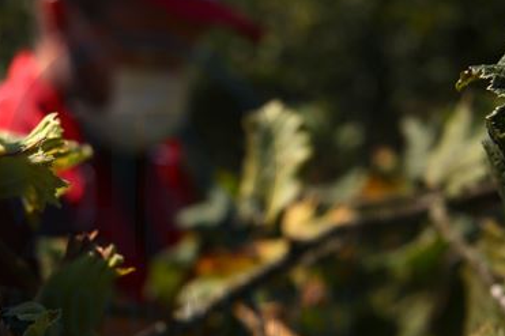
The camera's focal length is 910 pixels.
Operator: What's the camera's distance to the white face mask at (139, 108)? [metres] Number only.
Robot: 0.880
